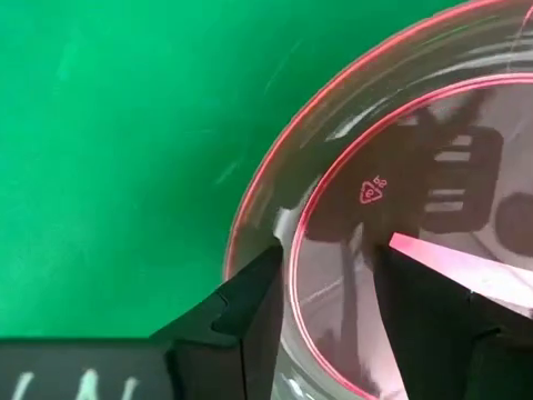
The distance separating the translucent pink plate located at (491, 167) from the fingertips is 5.5 centimetres.
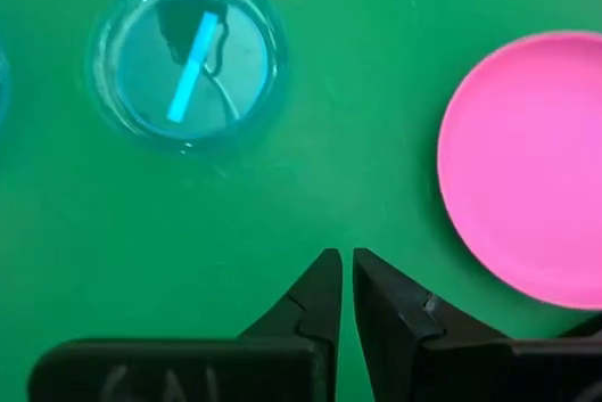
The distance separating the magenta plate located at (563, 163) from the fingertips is 24.5 centimetres.
